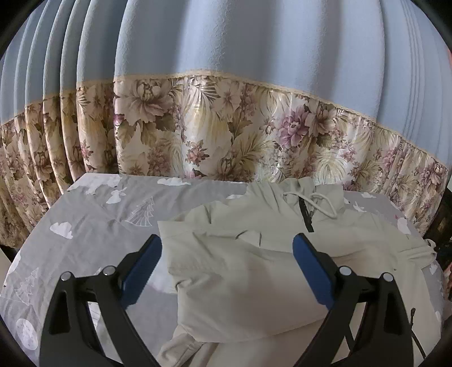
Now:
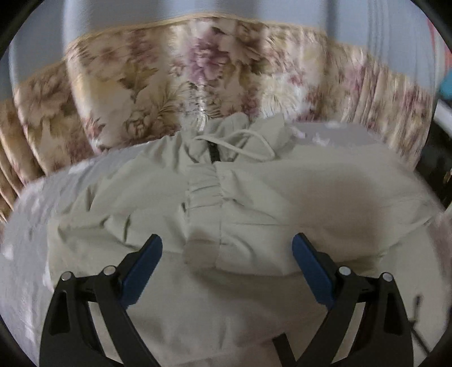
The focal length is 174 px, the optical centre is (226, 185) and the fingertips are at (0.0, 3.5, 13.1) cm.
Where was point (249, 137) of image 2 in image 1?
[321, 199]
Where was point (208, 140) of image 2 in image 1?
[299, 196]
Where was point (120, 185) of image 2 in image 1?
[238, 212]
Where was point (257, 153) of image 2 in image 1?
[327, 211]
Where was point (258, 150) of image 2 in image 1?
[327, 210]
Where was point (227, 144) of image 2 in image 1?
[311, 202]
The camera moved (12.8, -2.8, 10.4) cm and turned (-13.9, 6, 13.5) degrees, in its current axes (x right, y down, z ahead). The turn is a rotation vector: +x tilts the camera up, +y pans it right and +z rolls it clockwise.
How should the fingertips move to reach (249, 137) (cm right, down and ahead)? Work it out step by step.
Same point in image 1: (321, 199)
Lens distortion: too large to triangulate
Depth ~ 23.9 cm
Right of the camera ~ 3.2 cm
Down from the camera ~ -6.8 cm
Offset = (right, down, depth) - fingertips = (3.2, -6.8, 23.9) - (0.0, 3.5, 13.1) = (3.2, -10.3, 10.8) cm
Would the fingertips close on that exact spot? no
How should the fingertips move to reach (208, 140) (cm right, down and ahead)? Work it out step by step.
Same point in image 1: (299, 196)
Lens distortion: too large to triangulate
Depth ~ 23.6 cm
Right of the camera = (x - centre x) * depth / focal length = (208 - 226) * 23.6 / 174 = -2.4 cm
Down from the camera = (y - centre y) * depth / focal length = (140 - 185) * 23.6 / 174 = -6.1 cm
Offset = (right, down, depth) - fingertips = (-2.4, -6.1, 23.6) - (0.0, 3.5, 13.1) = (-2.4, -9.6, 10.5) cm
Would the fingertips close on that exact spot? no
